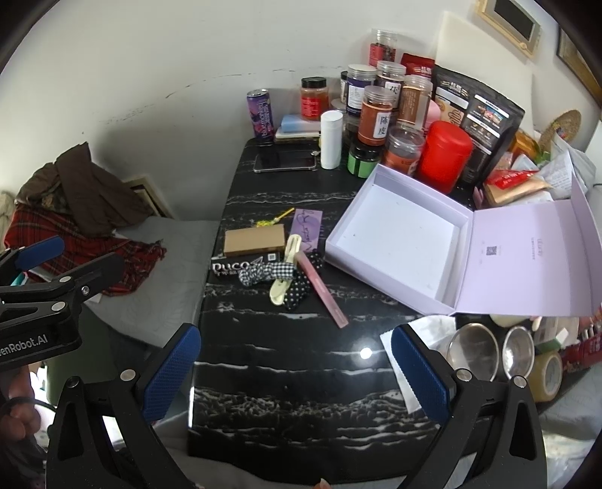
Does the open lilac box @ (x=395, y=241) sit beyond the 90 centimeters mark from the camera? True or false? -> false
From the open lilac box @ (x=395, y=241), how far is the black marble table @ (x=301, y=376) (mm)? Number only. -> 277
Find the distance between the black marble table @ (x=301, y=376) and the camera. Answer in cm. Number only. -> 29.6
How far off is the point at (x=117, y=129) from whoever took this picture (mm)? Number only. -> 510
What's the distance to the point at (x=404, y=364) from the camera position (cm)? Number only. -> 9.1
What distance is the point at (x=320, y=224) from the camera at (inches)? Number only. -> 15.8
